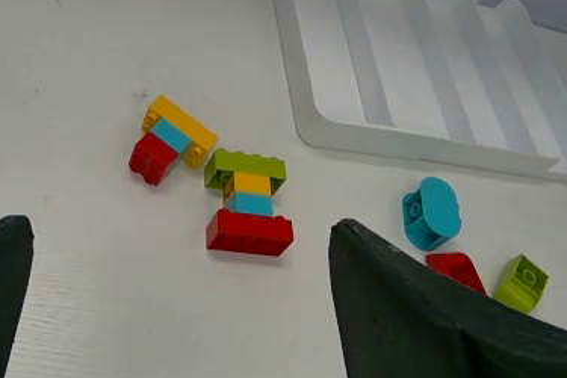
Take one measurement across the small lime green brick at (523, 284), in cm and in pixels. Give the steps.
True size ≈ 3.8 cm
Endpoints: (502, 274), (542, 294)
Size in pixels = √((542 - 502)² + (294 - 274)²) = 45 px
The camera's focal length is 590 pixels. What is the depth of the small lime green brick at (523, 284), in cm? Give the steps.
Distance = focal length × true size / size in pixels = 590 × 3.8 / 45 = 49.8 cm
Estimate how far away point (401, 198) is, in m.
0.564
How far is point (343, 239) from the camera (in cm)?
13.3
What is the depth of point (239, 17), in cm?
63.7
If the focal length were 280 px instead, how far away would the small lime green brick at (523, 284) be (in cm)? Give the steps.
Distance = focal length × true size / size in pixels = 280 × 3.8 / 45 = 23.6 cm
